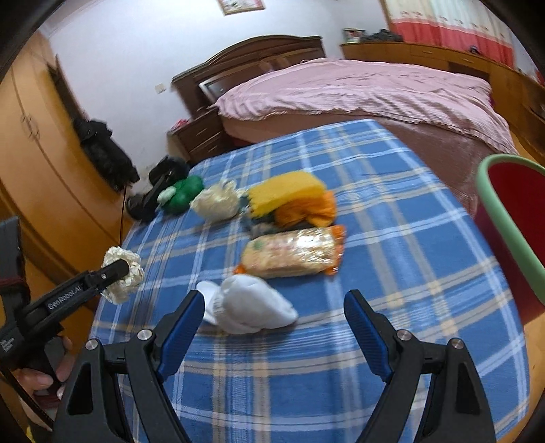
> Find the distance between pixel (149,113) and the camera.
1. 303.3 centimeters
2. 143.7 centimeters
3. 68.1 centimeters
2. 143.7 centimeters
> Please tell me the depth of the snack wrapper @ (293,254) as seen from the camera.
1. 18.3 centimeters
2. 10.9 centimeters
1. 18.3 centimeters
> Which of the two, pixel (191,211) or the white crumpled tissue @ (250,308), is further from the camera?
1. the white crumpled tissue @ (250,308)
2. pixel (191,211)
2. pixel (191,211)
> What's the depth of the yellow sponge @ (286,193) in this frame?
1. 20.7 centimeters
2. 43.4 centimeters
1. 20.7 centimeters
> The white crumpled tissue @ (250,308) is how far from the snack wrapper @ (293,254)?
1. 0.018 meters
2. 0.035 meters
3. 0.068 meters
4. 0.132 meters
3. 0.068 meters
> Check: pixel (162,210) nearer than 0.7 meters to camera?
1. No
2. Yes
2. Yes
